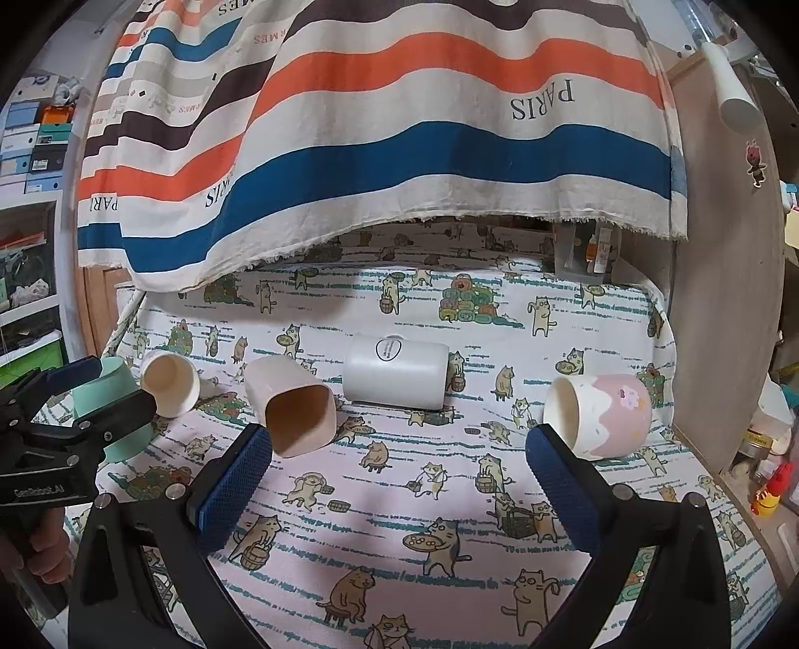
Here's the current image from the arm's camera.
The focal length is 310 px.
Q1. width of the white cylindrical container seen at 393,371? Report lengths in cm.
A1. approx. 7.4cm

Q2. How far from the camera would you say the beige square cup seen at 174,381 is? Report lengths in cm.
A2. approx. 32.5cm

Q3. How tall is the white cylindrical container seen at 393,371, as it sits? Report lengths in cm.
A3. approx. 7.5cm

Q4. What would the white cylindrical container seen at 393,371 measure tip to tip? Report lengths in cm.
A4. approx. 10.8cm

